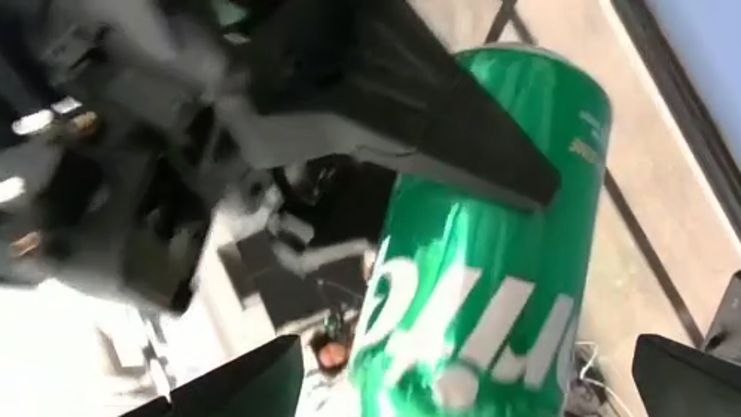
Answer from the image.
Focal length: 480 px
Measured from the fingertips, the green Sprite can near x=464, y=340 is 0.2 in away.
